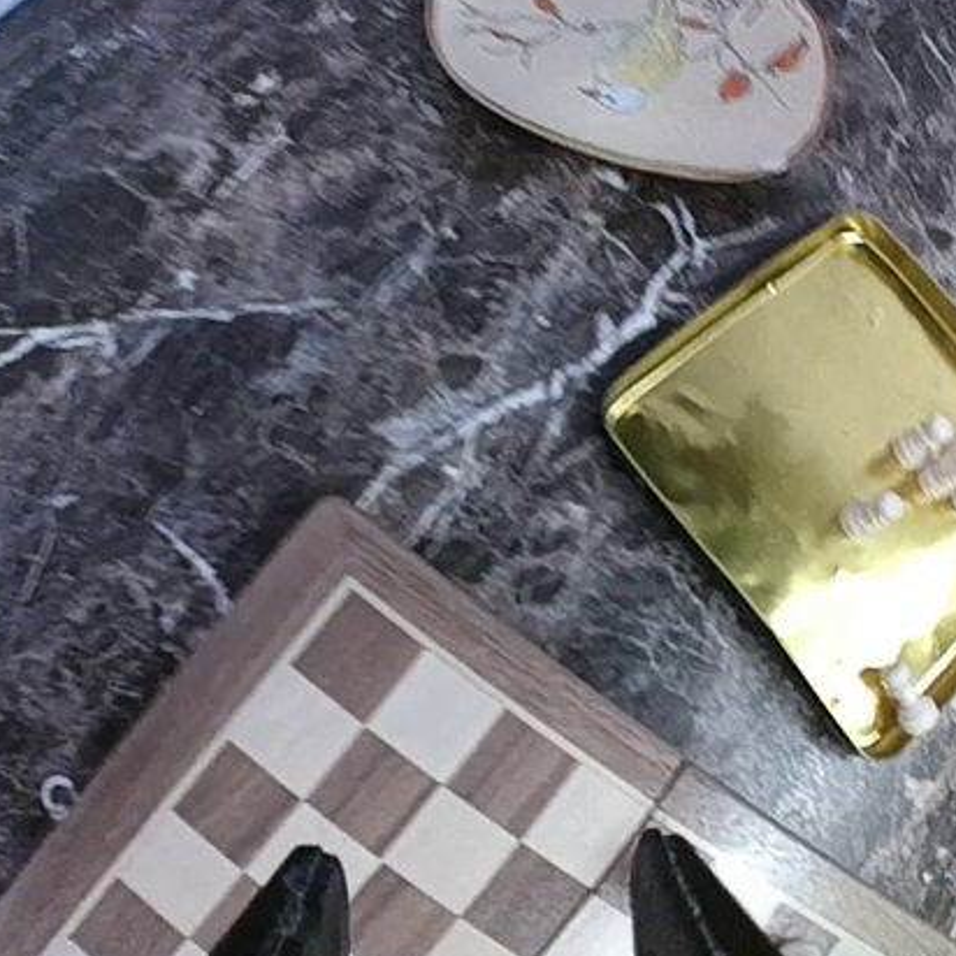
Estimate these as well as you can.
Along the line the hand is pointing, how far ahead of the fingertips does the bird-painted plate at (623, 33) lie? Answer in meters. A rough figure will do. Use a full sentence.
The bird-painted plate at (623, 33) lies ahead of the gripper tips, along the gripper axis, by 0.33 m.
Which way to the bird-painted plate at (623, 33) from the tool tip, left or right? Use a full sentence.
To reach the bird-painted plate at (623, 33), the hand has to go right.
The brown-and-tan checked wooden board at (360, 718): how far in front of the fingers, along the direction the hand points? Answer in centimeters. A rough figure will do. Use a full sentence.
Measured along the approach axis, the fingertips are short of the brown-and-tan checked wooden board at (360, 718) by 12 cm.
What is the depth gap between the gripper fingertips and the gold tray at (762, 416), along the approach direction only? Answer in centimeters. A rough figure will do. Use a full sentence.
The gripper's remaining advance to be level with the gold tray at (762, 416) is 21 cm.
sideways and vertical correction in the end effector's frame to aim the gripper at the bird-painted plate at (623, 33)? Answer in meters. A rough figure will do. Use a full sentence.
The sideways and vertical offset from the gripper's axis to the bird-painted plate at (623, 33) is 0.07 m right and 0.13 m up.
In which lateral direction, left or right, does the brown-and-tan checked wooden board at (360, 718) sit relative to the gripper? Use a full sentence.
The side of the gripper that the brown-and-tan checked wooden board at (360, 718) is on is the left.
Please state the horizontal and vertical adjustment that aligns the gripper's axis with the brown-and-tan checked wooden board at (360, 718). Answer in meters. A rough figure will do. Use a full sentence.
The alignment correction needed for the brown-and-tan checked wooden board at (360, 718) in the tool frame is 0.04 m left and 0.08 m down.
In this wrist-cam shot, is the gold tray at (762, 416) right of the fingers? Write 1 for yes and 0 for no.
1
